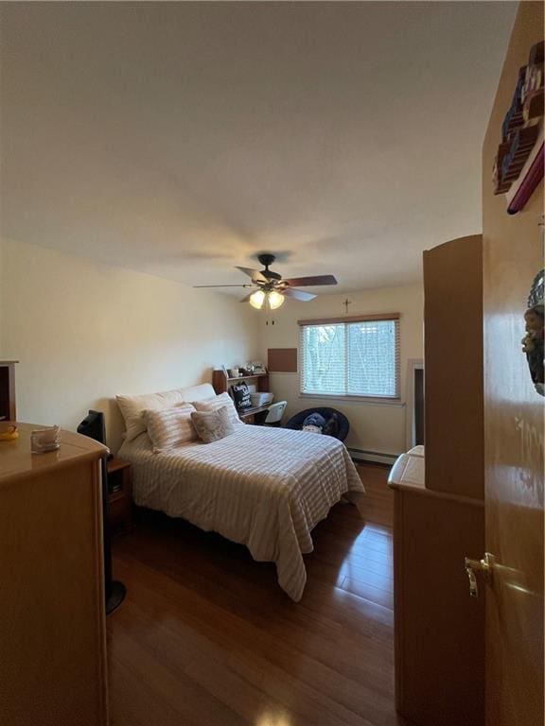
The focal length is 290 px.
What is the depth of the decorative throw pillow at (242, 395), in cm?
409.8
